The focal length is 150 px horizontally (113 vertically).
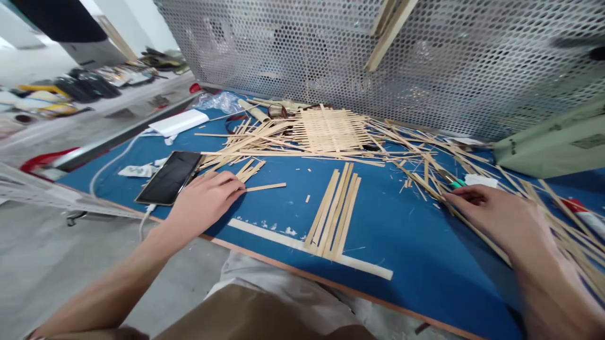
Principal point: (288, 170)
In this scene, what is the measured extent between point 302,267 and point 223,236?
14.7 centimetres

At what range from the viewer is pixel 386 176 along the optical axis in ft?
1.190

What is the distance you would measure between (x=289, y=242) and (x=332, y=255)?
0.074 metres

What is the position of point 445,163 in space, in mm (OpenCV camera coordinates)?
(429, -27, 408)

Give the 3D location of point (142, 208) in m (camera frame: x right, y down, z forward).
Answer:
(-0.279, 0.097, 0.284)

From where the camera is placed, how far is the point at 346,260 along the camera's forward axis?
242 mm

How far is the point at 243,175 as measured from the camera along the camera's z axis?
335mm

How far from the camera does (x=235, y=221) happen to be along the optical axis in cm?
27.6

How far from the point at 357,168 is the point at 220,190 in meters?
0.315

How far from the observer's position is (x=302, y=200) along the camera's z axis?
312 millimetres

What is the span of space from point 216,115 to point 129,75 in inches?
21.88

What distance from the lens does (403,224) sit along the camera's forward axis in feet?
0.938

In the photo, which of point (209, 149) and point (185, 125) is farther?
point (185, 125)

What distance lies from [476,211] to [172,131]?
27.37 inches

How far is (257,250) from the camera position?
249 millimetres

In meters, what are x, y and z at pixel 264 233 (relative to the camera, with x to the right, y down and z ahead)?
(-0.043, 0.148, 0.264)

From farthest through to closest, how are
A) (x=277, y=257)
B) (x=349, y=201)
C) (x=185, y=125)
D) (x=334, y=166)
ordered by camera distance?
(x=185, y=125), (x=334, y=166), (x=349, y=201), (x=277, y=257)

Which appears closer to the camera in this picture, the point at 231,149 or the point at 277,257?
the point at 277,257

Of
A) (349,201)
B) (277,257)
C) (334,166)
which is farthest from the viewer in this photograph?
(334,166)

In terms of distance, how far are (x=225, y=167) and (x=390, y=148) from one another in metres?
0.462

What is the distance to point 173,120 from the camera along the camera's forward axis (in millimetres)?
422

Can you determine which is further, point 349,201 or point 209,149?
point 209,149

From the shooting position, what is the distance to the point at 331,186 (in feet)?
1.098
